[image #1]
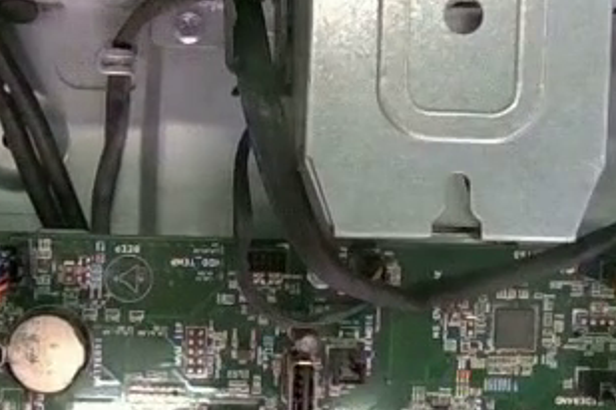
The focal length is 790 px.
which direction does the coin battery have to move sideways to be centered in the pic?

right

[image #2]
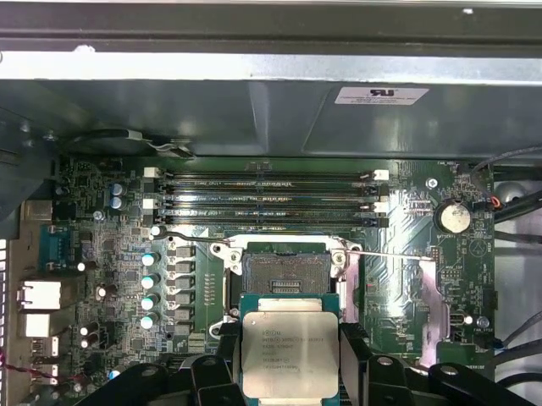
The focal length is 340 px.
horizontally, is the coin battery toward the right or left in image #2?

right

